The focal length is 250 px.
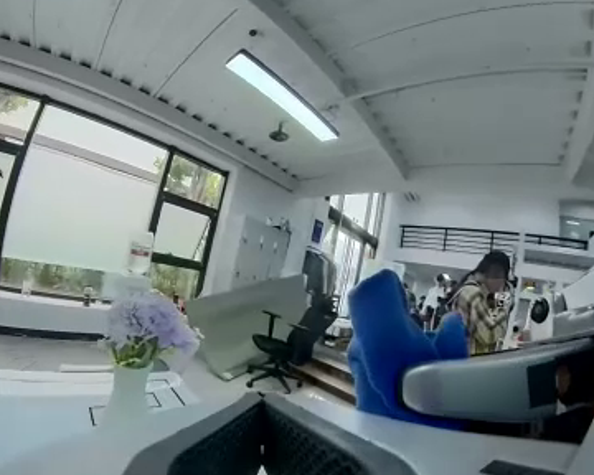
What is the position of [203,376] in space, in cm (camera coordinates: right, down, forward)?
(-89.7, 136.4, 208.3)

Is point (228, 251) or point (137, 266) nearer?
point (137, 266)

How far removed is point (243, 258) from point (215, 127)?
1808 millimetres

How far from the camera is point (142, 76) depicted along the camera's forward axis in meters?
2.185

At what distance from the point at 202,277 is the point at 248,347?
1.411 metres

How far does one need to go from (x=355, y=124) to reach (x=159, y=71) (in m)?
2.149

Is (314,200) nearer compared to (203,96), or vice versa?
(203,96)

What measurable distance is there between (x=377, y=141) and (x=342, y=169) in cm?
124.1

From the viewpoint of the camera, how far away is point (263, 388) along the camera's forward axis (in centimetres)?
216.0

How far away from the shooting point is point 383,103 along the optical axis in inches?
91.00

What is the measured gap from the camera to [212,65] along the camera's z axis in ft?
6.819

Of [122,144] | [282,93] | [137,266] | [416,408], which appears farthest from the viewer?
[122,144]

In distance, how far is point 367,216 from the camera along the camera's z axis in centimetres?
654.6

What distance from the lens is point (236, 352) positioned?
2.500m

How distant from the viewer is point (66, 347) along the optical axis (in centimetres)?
173.5

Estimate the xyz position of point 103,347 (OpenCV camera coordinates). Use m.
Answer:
(-2.011, 1.107, 1.958)

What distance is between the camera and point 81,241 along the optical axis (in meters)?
2.331

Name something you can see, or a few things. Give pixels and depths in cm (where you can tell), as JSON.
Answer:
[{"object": "blue cloth", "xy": [391, 343], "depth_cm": 12.2}, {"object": "window", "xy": [70, 210]}, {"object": "flower pot", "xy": [131, 390], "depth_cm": 27.5}]
